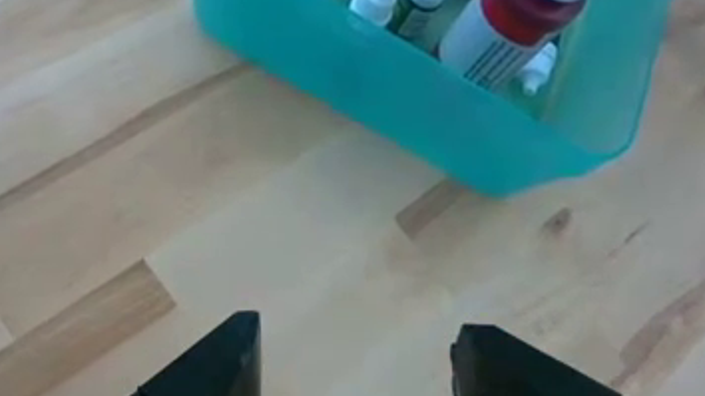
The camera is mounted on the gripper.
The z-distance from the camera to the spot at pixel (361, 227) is 274 mm.
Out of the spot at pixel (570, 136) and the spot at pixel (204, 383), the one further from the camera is the spot at pixel (570, 136).
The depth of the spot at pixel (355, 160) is 284 mm.
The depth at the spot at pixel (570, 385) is 81 mm.
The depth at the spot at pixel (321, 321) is 254 mm.
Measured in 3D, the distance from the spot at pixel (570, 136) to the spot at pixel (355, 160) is 95 mm.
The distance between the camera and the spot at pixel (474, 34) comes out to 262 mm.
